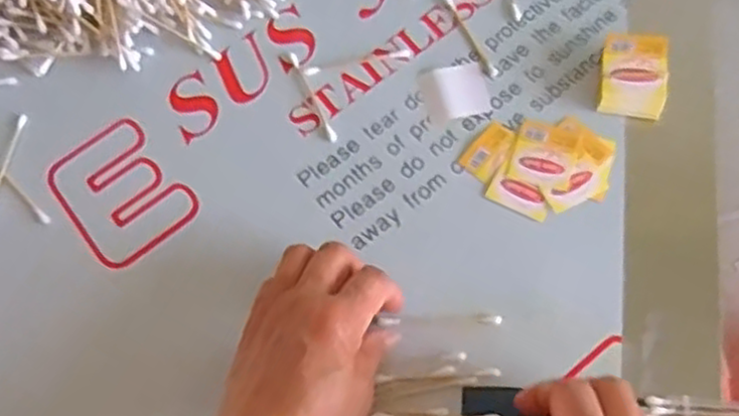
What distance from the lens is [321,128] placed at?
49.7cm

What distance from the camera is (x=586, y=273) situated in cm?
44.1

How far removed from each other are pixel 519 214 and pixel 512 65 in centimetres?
10.6

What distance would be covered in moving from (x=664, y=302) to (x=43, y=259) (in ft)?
1.259

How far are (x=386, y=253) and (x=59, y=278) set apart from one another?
0.203 metres

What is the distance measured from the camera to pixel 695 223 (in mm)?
439

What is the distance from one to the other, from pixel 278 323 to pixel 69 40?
0.274m

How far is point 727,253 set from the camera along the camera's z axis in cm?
89.9

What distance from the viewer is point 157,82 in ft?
1.713

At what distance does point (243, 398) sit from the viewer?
0.369m

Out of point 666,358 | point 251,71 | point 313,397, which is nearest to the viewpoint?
point 313,397

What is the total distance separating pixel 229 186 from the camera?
19.27 inches

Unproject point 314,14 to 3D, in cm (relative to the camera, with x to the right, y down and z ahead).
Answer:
(-3.8, -13.6, 53.1)

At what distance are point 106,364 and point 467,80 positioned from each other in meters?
0.289

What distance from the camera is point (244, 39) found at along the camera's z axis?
0.530 metres

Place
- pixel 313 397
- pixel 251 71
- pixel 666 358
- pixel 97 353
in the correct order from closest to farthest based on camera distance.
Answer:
1. pixel 313 397
2. pixel 666 358
3. pixel 97 353
4. pixel 251 71

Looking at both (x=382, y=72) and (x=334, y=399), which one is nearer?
(x=334, y=399)

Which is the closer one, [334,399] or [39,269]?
[334,399]

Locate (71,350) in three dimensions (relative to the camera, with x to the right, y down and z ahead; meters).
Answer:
(-0.179, 0.086, 0.467)

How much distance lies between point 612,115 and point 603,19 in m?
0.076

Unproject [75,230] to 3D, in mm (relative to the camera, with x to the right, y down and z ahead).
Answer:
(-186, 14, 490)

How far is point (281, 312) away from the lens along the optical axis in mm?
388

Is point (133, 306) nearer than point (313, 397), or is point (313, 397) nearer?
point (313, 397)
